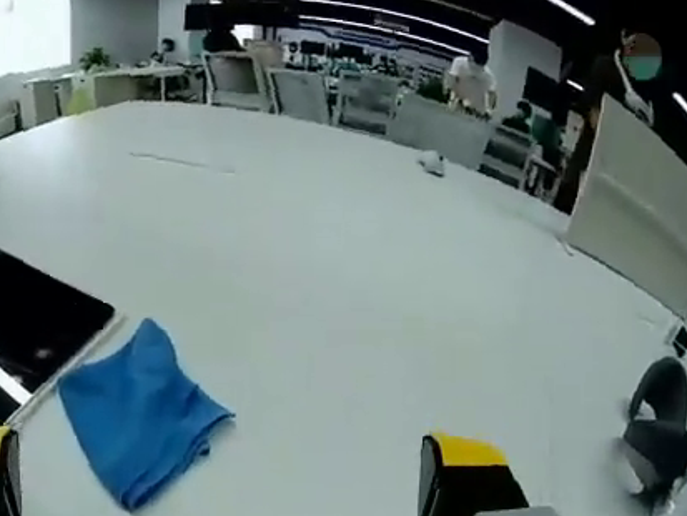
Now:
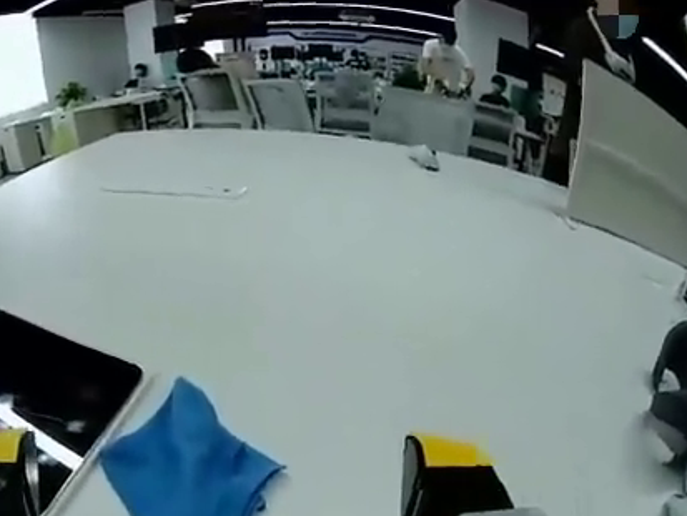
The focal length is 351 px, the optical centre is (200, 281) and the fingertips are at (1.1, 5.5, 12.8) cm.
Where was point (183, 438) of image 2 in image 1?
[140, 373]
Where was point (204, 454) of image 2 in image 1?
[157, 391]
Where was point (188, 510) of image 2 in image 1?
[134, 444]
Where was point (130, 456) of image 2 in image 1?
[87, 385]
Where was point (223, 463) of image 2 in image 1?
[175, 404]
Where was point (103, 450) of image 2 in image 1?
[63, 376]
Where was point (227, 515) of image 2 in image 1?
[169, 454]
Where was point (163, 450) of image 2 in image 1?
[120, 382]
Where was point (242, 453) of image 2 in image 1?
[194, 396]
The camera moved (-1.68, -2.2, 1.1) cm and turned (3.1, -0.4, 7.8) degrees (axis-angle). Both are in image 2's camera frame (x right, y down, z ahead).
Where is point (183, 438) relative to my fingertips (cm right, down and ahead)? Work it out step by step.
In image 1: (140, 373)
Lens distortion: too large to triangulate
Depth ≈ 20.2 cm
Right of the camera ≈ -1.0 cm
Down from the camera ≈ 9.7 cm
From the fingertips = (right, down, depth) - fingertips = (-1.0, 9.7, 20.2) - (1.1, 5.5, 12.8) = (-2.1, 4.2, 7.4) cm
Would the fingertips close on that exact spot? no
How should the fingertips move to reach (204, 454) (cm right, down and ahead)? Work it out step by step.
In image 1: (157, 391)
Lens distortion: too large to triangulate
Depth ≈ 19.3 cm
Right of the camera ≈ 0.2 cm
Down from the camera ≈ 10.4 cm
From the fingertips = (right, down, depth) - fingertips = (0.2, 10.4, 19.3) - (1.1, 5.5, 12.8) = (-0.9, 4.9, 6.5) cm
Would the fingertips close on that exact spot? no
